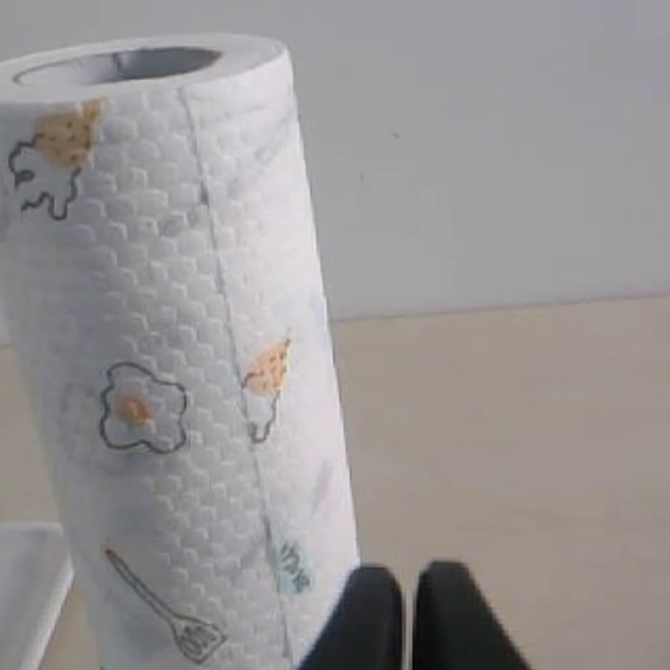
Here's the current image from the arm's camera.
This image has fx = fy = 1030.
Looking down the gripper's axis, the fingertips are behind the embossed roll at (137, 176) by 12.2 centimeters.
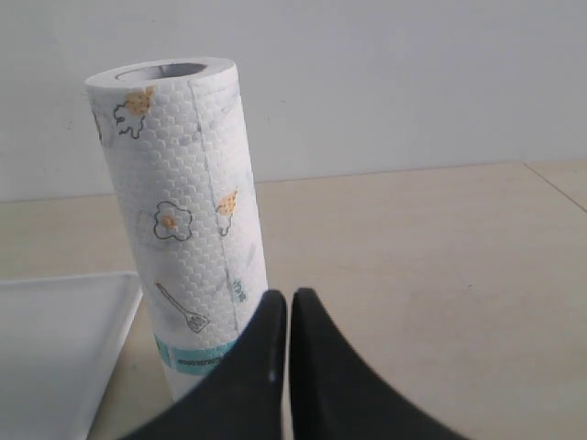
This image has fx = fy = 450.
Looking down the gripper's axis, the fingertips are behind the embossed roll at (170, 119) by 12.1 centimeters.
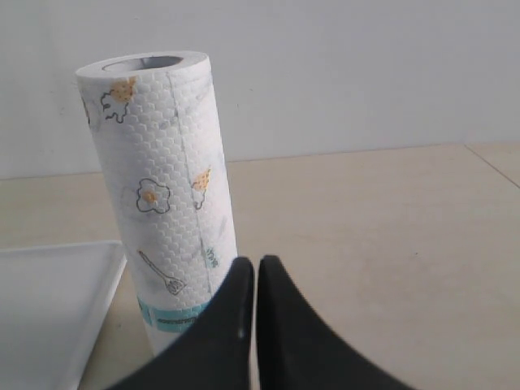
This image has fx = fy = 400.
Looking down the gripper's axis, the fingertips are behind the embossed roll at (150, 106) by 12.1 centimeters.
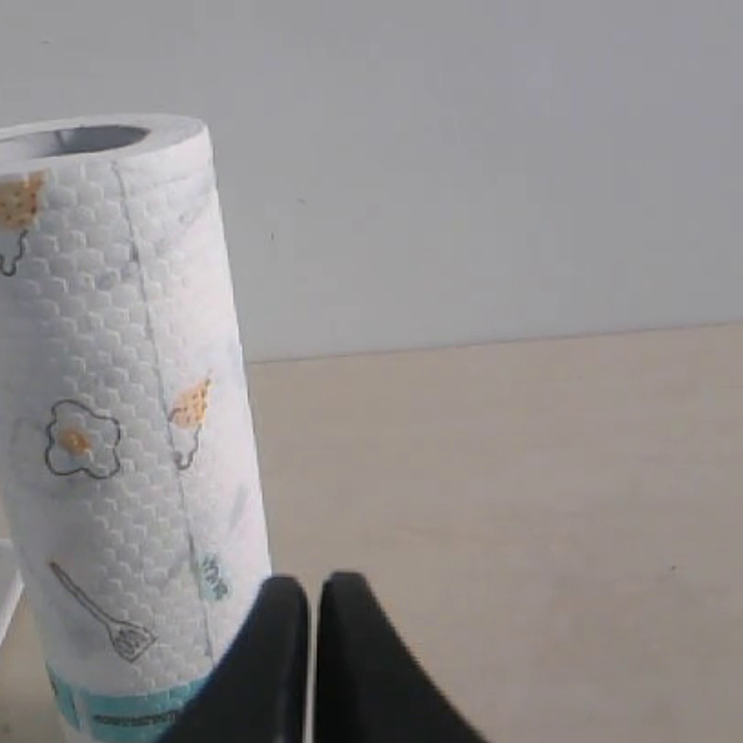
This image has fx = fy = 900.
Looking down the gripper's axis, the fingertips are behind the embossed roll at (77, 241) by 12.1 centimeters.
